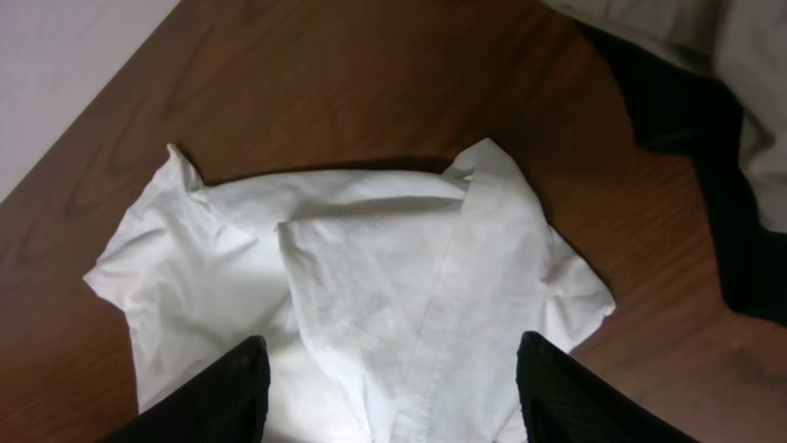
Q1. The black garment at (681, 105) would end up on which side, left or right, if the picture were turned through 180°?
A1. Left

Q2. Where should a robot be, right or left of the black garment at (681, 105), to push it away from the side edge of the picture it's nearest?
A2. Right

